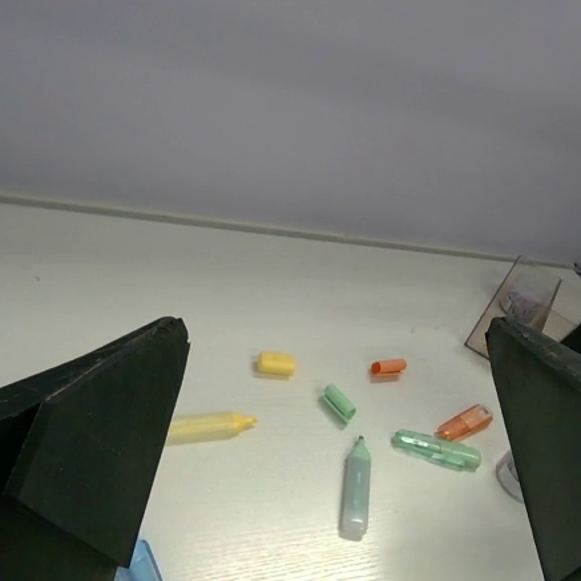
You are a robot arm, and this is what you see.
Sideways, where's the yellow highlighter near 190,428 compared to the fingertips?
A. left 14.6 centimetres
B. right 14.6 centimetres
A
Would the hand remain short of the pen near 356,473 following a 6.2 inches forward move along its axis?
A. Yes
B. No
B
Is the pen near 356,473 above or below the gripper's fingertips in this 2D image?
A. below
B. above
A
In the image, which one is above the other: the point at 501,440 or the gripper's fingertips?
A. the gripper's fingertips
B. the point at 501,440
A
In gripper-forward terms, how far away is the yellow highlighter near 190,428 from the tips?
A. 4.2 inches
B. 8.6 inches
A
